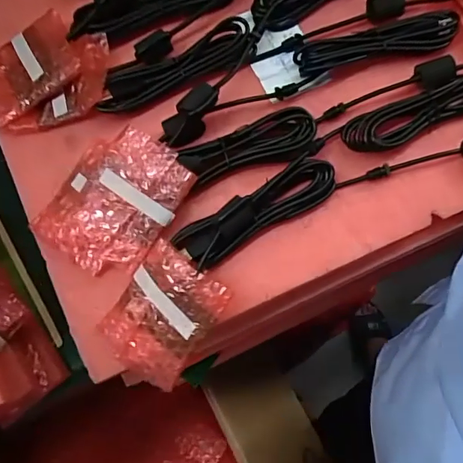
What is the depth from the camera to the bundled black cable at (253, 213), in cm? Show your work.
Opposite edges: (187, 255), (333, 166)
Physical size across the line of sight ≈ 13.4 cm
Size in the image = √((333 - 187)² + (255 - 166)²) = 171 px
Focal length ≈ 450 px
Depth = focal length × physical size / size in the image = 450 × 13.4 / 171 = 35.3 cm
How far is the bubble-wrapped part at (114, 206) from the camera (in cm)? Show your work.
Opposite edges: (160, 143), (72, 262)
Physical size across the line of sight ≈ 11.6 cm
Size in the image = √((160 - 72)² + (262 - 143)²) = 148 px
Depth = focal length × physical size / size in the image = 450 × 11.6 / 148 = 35.3 cm
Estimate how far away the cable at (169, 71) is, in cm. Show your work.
Opposite edges: (97, 105), (250, 32)
Physical size across the line of sight ≈ 14.5 cm
Size in the image = √((250 - 97)² + (105 - 32)²) = 170 px
Depth = focal length × physical size / size in the image = 450 × 14.5 / 170 = 38.4 cm
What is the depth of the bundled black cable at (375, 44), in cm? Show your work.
Opposite edges: (292, 60), (459, 25)
Physical size across the line of sight ≈ 15.3 cm
Size in the image = √((459 - 292)² + (60 - 25)²) = 171 px
Depth = focal length × physical size / size in the image = 450 × 15.3 / 171 = 40.3 cm
